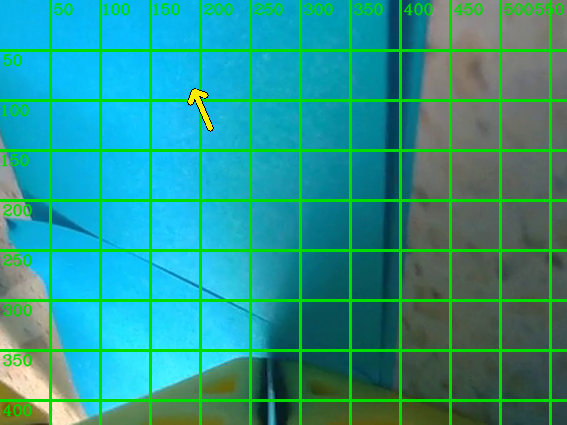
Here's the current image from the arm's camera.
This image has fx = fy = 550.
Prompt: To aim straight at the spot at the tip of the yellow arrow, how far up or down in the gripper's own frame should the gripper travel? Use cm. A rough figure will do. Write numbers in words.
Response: up: five centimetres

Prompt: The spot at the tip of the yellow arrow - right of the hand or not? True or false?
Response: false

